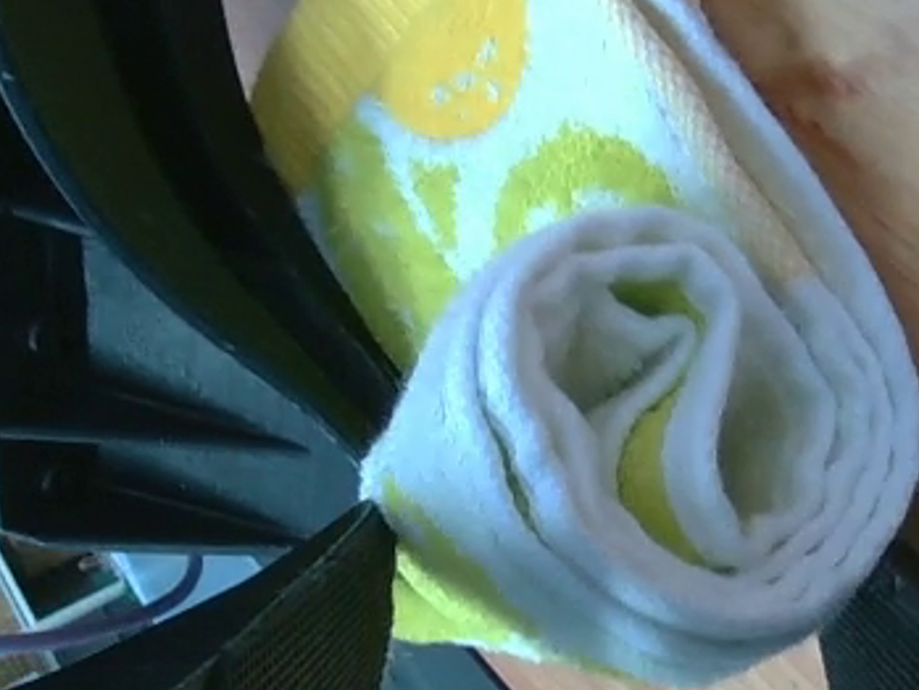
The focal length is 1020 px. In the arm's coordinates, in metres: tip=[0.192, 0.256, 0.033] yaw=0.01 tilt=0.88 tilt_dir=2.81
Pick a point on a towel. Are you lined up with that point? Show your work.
Towel: at (643, 462)
Where the gripper would land, going straight down: (720, 464)
Error right in the picture ≈ 0.021 m, ignoring height (the point only appears left of the landing spot because of the viewpoint)
Error up in the picture ≈ 0.032 m
Picture right, in the arm's axes = (cos(yaw), sin(yaw)) = (cos(0.01), sin(0.01)) = (1.000, 0.010)
Picture up, in the arm's axes = (-sin(yaw), cos(yaw)) = (-0.010, 1.000)
Move = error right × picture right + error up × picture up = 0.021 × (1.000, 0.010) + 0.032 × (-0.010, 1.000) = (0.021, 0.032) m
New position = tip + move = (0.192, 0.256) + (0.021, 0.032) = (0.213, 0.288) m
Length of the move = √(0.021² + 0.032²) = 0.038 m
Lined up (within 0.02 m)? 0.038 ≥ 0.02, so no
